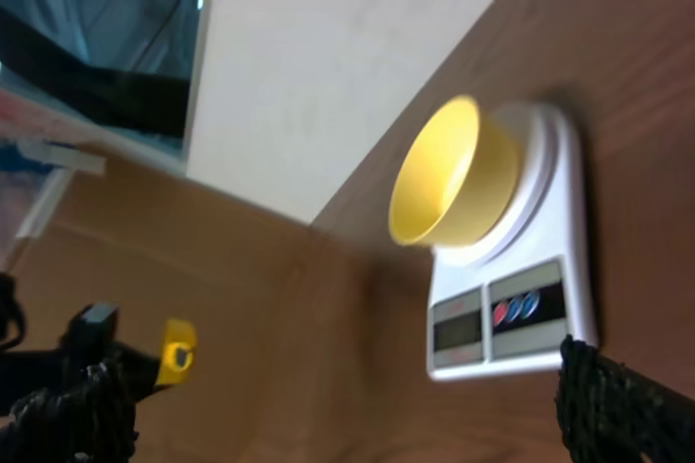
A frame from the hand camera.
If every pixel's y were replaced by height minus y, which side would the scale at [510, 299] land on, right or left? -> Right.
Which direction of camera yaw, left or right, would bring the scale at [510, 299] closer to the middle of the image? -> Right.
